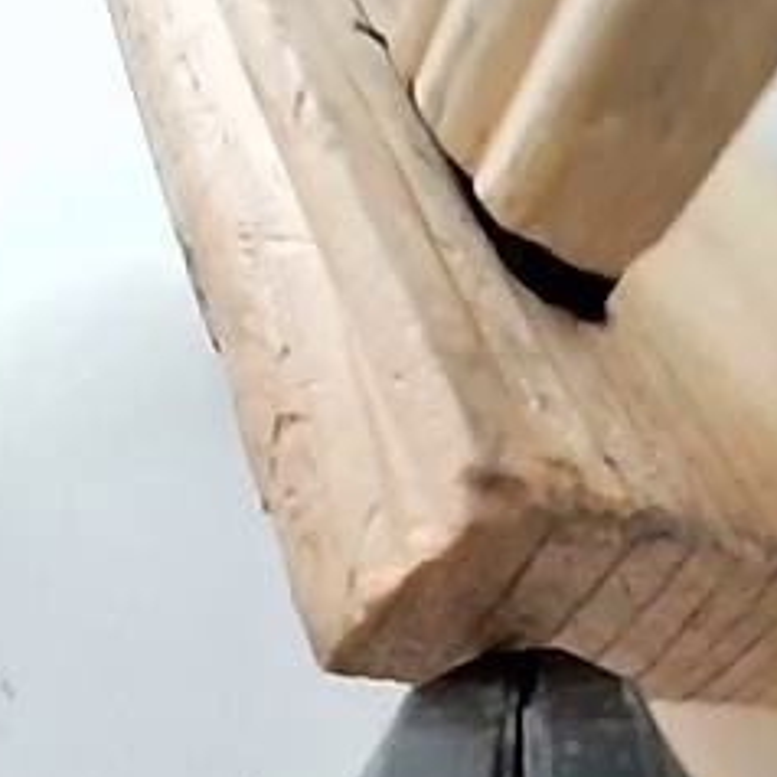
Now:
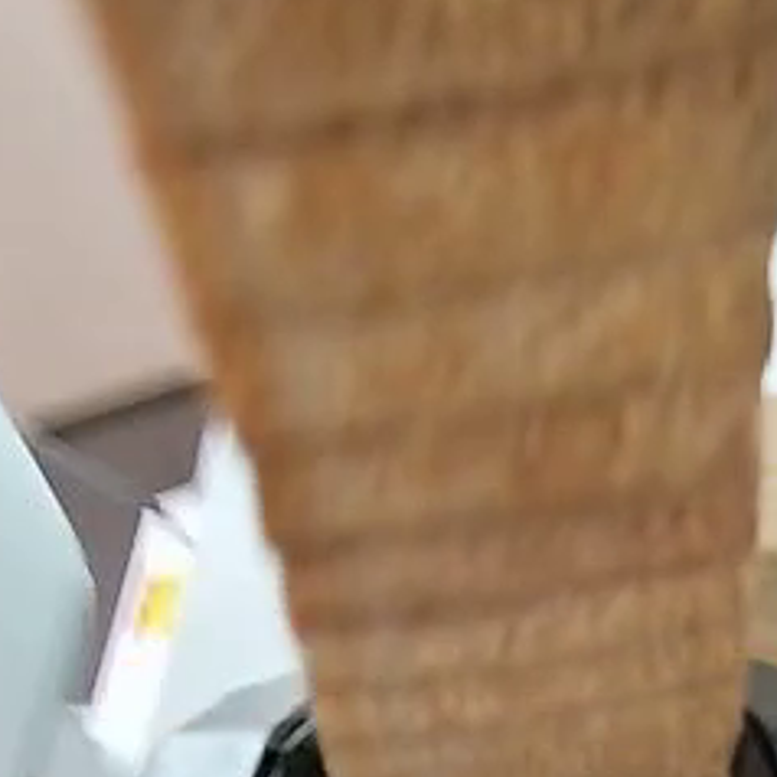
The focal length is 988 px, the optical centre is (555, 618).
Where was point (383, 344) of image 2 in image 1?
moved
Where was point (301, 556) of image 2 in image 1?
moved
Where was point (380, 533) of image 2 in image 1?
moved
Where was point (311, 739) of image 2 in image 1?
on the gripper
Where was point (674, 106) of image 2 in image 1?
moved
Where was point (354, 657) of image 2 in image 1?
moved
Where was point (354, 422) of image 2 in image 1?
moved
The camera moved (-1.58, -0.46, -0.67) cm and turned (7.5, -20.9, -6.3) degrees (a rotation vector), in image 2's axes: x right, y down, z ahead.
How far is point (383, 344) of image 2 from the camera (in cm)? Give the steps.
Match in image 1: it moved, so can't triangulate
Depth by eye ≈ 5.7 cm
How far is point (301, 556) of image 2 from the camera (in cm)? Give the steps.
Match in image 1: it moved, so can't triangulate
Depth by eye ≈ 6.2 cm
